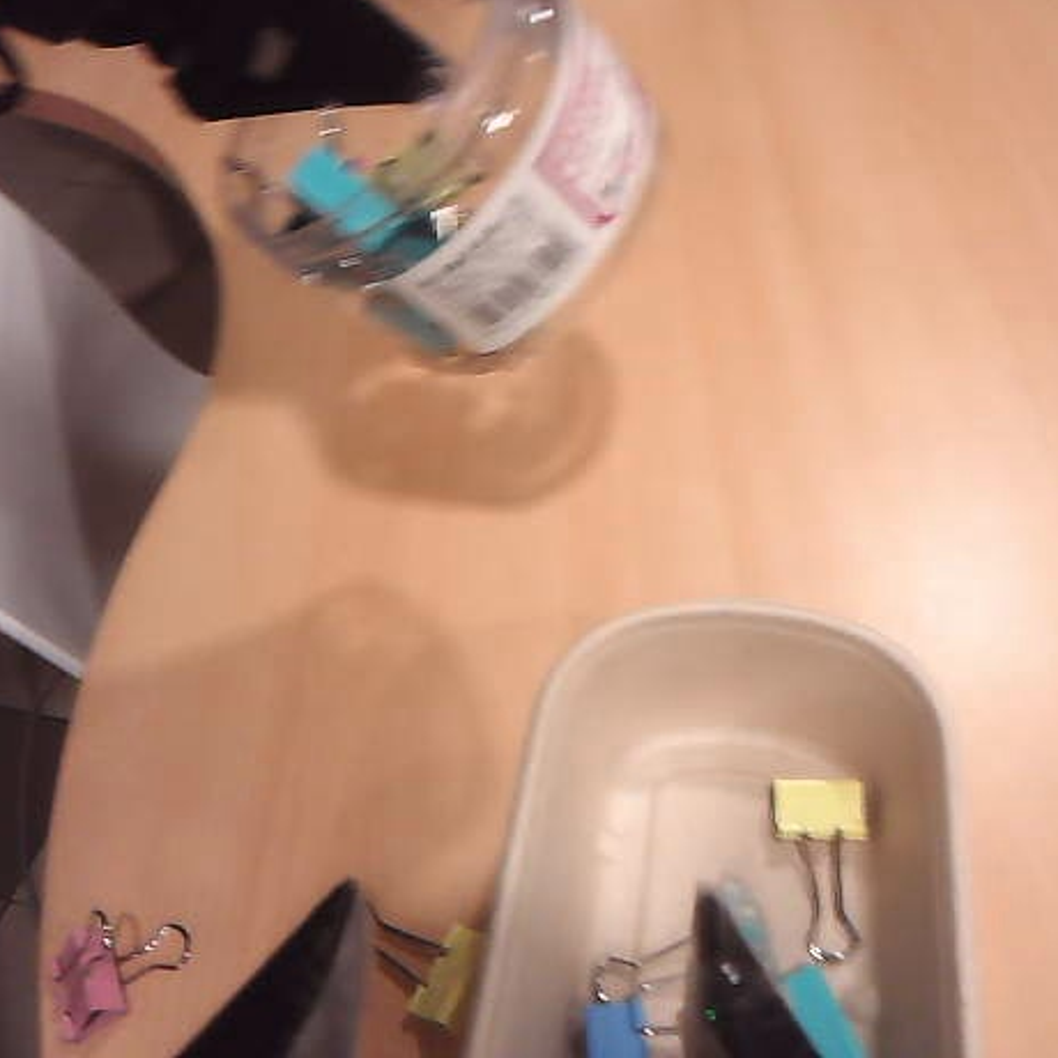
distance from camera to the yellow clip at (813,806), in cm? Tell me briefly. Relative to the camera, the yellow clip at (813,806) sits at a depth of 30.4 cm.
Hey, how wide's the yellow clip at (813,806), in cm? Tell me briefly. The width of the yellow clip at (813,806) is 1.6 cm.
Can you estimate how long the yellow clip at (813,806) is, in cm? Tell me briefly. The physical length of the yellow clip at (813,806) comes to roughly 2.7 cm.
